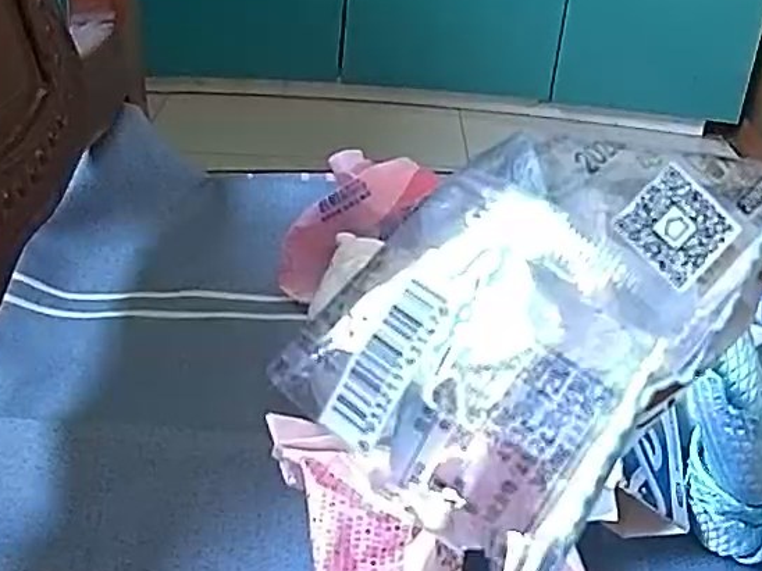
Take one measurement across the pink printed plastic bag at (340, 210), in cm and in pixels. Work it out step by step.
Actual size ≈ 6.8 cm
Endpoints: (280, 265), (398, 159)
Size in the image = √((398 - 280)² + (265 - 159)²) = 159 px
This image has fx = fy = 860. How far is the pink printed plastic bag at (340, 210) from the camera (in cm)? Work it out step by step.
Depth = focal length × actual size / size in the image = 860 × 6.8 / 159 = 36.8 cm
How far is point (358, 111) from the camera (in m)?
1.583
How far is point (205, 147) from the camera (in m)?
1.385
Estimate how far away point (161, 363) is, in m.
0.327
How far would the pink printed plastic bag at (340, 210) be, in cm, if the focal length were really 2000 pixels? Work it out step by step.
Depth = focal length × actual size / size in the image = 2000 × 6.8 / 159 = 85.5 cm
